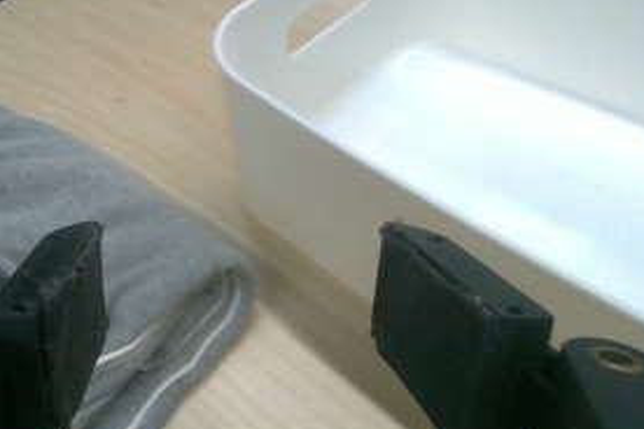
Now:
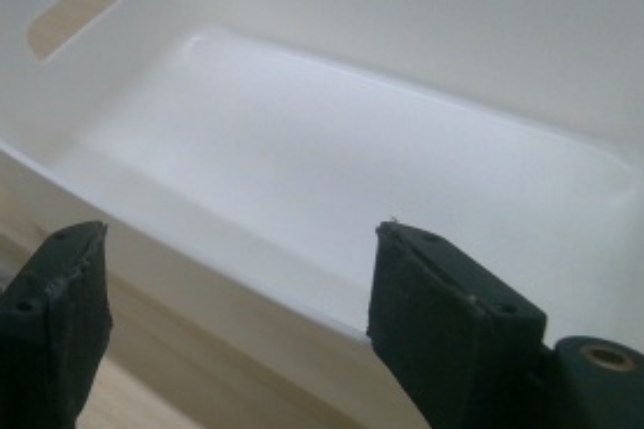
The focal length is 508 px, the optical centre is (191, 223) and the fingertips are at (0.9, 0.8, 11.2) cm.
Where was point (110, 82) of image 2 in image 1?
[329, 86]
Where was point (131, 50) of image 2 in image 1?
[355, 56]
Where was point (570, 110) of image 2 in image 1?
out of view
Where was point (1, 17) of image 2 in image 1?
[274, 8]
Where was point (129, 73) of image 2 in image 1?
[346, 79]
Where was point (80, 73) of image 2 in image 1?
[310, 73]
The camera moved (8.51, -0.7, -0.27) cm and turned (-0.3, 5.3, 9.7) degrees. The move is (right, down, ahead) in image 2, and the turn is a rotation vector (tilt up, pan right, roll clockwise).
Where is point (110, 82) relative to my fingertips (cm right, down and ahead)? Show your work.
Same point in image 1: (329, 86)
Lens distortion: small
With the camera's turn undone = (329, 86) rotated by (0.3, -5.3, -9.7) degrees = (255, 69)
Shift in x = 255 − 110 = 145 px
Pixels from centre = 255 − 191 = 64 px
Depth = (focal length × move right − pixels from centre × move ahead) / shift = (508 × 8.51 − 64 × (-0.27)) / 145 = (4323.08 − (-17.28)) / 145 = 4340.36 / 145 = 29.9 cm
Right of the camera = (x − centre x) × depth / focal length = (110 − 191) × 29.9 / 508 = -4.8 cm
Down from the camera = (y − centre y) × depth / focal length = (82 − 223) × 29.9 / 508 = -8.3 cm
From the fingertips = (right, down, depth) − fingertips = (-4.8, -8.3, 29.9) − (0.9, 0.8, 11.2) = (-5.7, -9.1, 18.7) cm
Between the fingers? no
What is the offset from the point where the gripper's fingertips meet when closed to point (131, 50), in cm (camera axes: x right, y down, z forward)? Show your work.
Same point in image 1: (355, 56)
Lens distortion: small
With the camera's turn undone = (355, 56) rotated by (0.3, -5.3, -9.7) degrees = (275, 36)
Shift in x = 275 − 131 = 144 px
Pixels from centre = 275 − 191 = 84 px
Depth = (focal length × move right − pixels from centre × move ahead) / shift = (508 × 8.51 − 84 × (-0.27)) / 144 = (4323.08 − (-22.68)) / 144 = 4345.76 / 144 = 30.2 cm
Right of the camera = (x − centre x) × depth / focal length = (131 − 191) × 30.2 / 508 = -3.6 cm
Down from the camera = (y − centre y) × depth / focal length = (50 − 223) × 30.2 / 508 = -10.3 cm
From the fingertips = (right, down, depth) − fingertips = (-3.6, -10.3, 30.2) − (0.9, 0.8, 11.2) = (-4.5, -11.1, 19.0) cm
Between the fingers? no
